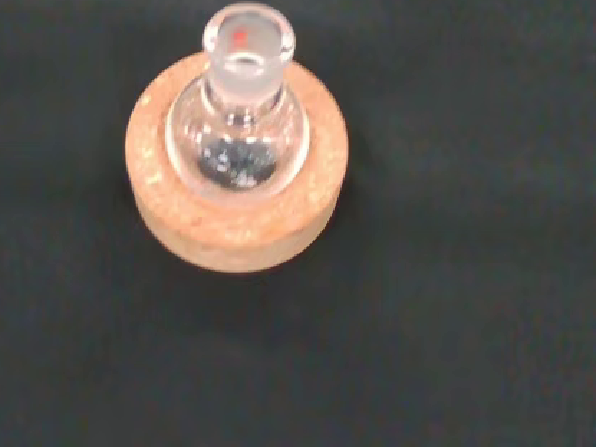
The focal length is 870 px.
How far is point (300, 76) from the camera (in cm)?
31.5
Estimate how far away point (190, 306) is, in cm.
30.5
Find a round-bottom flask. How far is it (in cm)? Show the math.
Pixel: (236, 127)
Edges: (168, 115), (294, 95)
Apparent span = √((294 − 168)² + (115 − 95)²) = 128 px
Actual span ≈ 4.4 cm
Depth = focal length × actual span / apparent span = 870 × 4.4 / 128 = 29.9 cm
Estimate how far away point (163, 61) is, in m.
0.352
